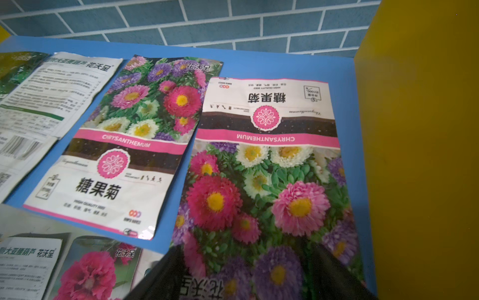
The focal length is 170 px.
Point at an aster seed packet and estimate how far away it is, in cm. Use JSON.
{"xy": [265, 202], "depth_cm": 11.7}
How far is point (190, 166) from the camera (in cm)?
13.1
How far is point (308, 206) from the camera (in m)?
0.112
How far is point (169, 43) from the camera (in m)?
0.396
